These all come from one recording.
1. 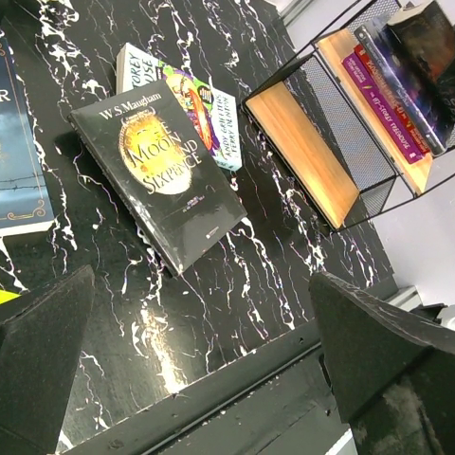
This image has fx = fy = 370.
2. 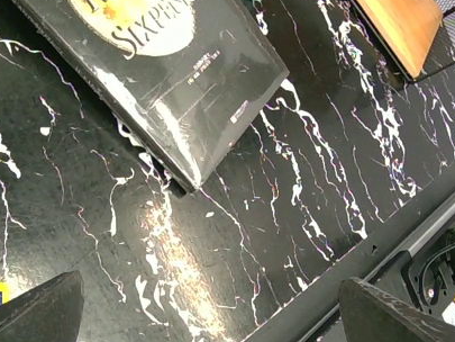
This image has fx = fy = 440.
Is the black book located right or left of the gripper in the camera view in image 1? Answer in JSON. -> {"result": "left"}
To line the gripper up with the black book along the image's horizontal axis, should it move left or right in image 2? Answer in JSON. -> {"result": "left"}
